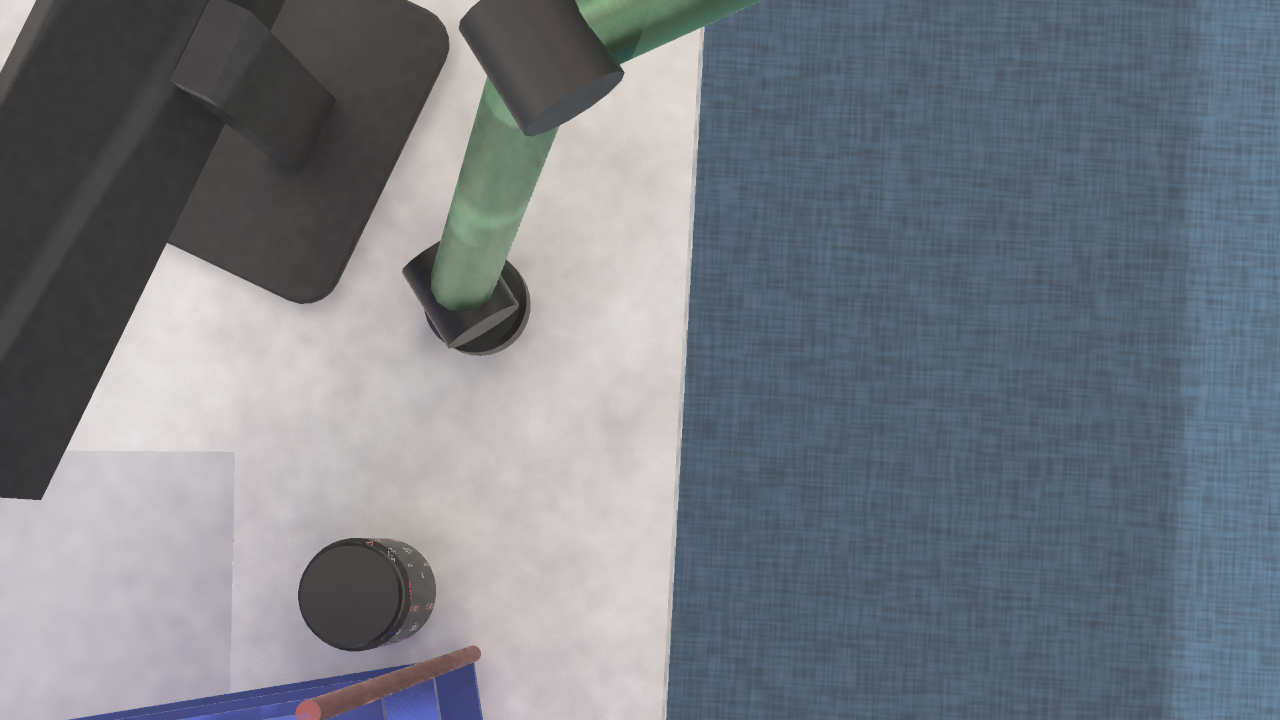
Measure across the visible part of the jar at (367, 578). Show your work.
True size ~ 6.8 cm
Edges: (367, 538), (367, 649)
Apparent size = 649 - 538 = 111 px
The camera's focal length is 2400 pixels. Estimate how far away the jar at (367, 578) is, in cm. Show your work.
Depth = focal length * true size / apparent size = 2400 * 6.8 / 111 = 147.0 cm
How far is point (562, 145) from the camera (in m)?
1.635
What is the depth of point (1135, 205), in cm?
233.0
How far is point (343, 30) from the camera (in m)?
1.639
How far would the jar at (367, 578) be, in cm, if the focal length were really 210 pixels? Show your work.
Depth = focal length * true size / apparent size = 210 * 6.8 / 111 = 12.9 cm
